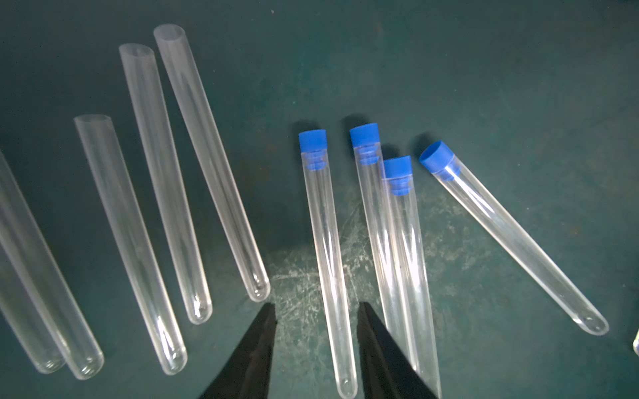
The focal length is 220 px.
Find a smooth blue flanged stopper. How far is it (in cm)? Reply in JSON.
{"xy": [398, 168], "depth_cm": 12.7}
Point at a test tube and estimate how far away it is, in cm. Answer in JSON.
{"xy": [438, 158], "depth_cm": 12.5}
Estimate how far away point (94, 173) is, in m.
0.130
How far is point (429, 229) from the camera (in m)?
0.139
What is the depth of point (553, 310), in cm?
14.8
